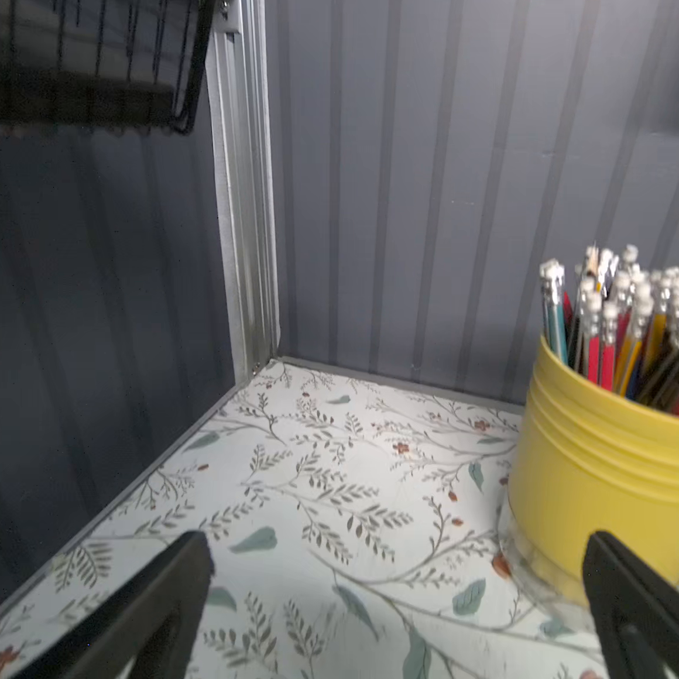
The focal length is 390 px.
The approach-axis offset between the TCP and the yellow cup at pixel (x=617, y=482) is 75 mm.
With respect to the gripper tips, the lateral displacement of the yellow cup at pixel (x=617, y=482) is 107 mm right.
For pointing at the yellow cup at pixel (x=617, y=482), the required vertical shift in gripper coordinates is down.
